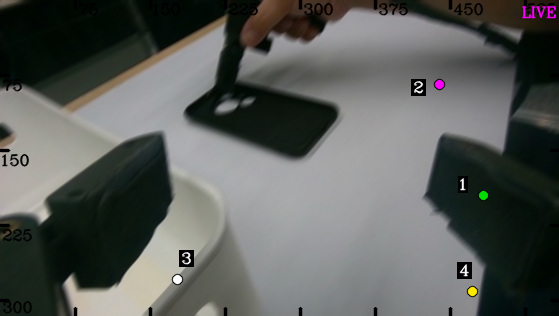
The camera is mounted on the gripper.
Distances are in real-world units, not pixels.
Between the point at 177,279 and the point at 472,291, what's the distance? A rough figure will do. Approx. 15cm.
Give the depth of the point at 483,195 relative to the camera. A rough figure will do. Approx. 7cm.
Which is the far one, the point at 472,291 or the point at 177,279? The point at 472,291.
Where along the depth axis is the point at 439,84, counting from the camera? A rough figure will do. Approx. 30cm.
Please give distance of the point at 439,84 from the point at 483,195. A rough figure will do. Approx. 27cm.
